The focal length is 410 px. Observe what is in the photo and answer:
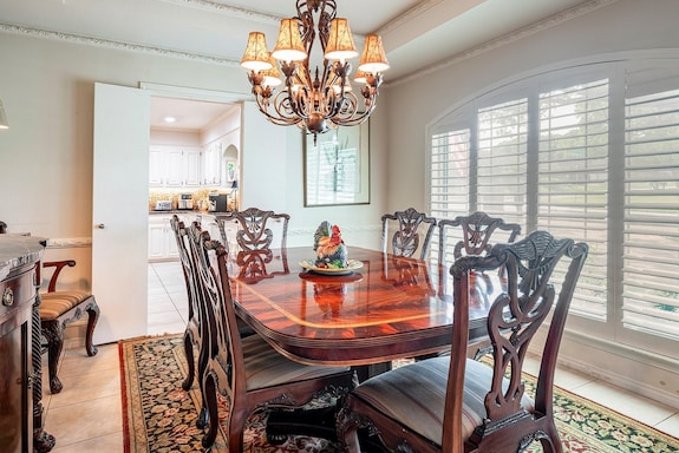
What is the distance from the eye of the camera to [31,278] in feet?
5.18

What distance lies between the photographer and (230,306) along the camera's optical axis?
1490 mm

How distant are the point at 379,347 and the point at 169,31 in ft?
10.4

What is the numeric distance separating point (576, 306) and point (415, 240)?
1.23 m

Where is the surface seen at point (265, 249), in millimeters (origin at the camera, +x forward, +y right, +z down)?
(3189, -578, 179)

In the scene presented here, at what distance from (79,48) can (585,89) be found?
3.95 metres

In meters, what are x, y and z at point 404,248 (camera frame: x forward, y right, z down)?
(3.14, 0.50, 0.17)

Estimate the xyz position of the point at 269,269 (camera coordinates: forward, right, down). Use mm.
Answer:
(2396, -407, 252)

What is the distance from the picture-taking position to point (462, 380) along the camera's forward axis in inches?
46.5

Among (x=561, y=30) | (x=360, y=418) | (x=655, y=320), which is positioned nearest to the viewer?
(x=360, y=418)

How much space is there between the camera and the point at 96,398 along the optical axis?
250 cm

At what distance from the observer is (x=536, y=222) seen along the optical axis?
3.22m

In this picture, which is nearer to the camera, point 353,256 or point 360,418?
point 360,418

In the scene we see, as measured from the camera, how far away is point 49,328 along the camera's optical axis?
2.56m

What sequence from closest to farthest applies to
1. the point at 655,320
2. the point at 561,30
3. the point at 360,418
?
the point at 360,418 → the point at 655,320 → the point at 561,30

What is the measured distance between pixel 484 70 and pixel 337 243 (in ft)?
7.86

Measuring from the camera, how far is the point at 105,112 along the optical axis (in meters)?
3.41

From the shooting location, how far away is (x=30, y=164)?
3.28 meters

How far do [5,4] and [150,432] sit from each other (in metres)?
3.04

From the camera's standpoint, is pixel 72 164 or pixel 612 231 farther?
pixel 72 164

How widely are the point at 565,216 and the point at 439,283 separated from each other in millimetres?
1562

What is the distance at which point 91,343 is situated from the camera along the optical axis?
321cm
